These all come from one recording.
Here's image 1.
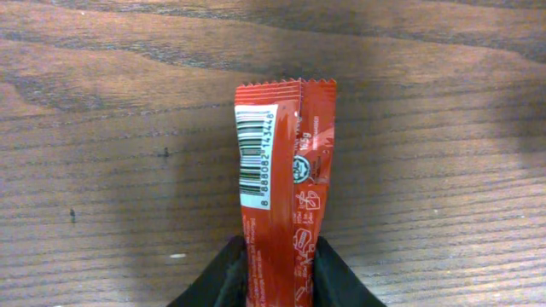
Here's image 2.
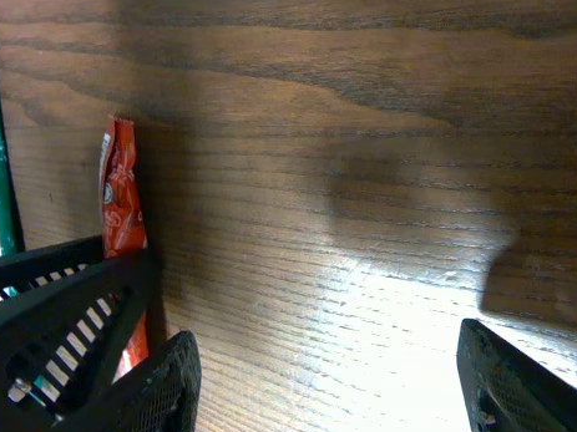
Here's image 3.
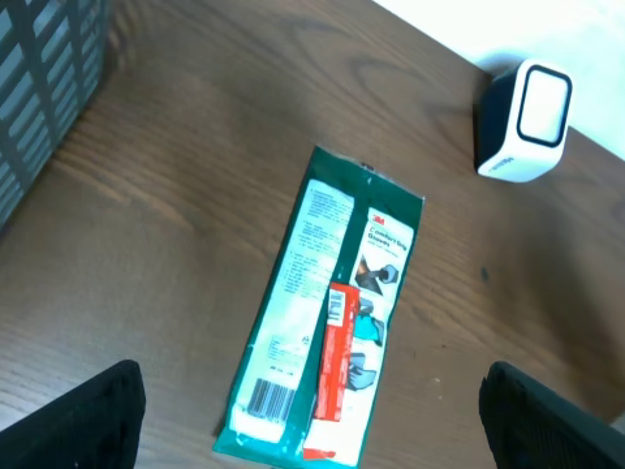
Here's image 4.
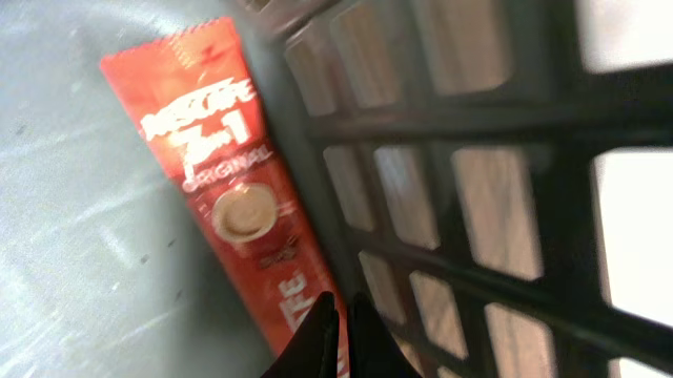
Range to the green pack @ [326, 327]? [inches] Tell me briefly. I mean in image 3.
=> Looks like 15.5 in.
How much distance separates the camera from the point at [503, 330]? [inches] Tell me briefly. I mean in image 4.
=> Depth: 2.9 in.
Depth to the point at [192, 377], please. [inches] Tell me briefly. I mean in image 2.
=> About 3.7 in from the camera.
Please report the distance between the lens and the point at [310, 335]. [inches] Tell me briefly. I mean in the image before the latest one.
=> 15.3 in, roughly.
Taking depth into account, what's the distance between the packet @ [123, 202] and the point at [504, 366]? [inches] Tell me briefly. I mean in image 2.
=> Close to 5.3 in.
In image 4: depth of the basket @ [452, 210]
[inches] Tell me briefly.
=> Estimated at 2.7 in.
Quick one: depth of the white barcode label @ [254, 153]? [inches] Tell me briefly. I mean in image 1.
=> 3.3 in or so.
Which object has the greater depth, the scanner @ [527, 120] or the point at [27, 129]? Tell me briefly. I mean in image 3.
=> That would be the scanner @ [527, 120].
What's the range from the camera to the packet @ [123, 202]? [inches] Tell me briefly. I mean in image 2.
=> Its depth is about 6.1 in.
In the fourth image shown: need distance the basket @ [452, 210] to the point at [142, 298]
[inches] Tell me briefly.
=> Somewhere around 3.5 in.
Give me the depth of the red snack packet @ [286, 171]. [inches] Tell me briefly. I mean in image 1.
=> The red snack packet @ [286, 171] sits about 3.2 in away.
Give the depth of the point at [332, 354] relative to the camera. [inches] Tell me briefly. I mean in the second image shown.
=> 5.2 in.
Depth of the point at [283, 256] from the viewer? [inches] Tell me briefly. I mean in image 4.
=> It's roughly 4.2 in from the lens.
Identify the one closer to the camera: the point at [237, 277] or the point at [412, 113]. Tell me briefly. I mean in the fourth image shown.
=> the point at [412, 113]
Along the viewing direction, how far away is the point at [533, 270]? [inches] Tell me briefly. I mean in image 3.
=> 20.8 in.
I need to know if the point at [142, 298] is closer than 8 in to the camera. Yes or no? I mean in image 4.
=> yes
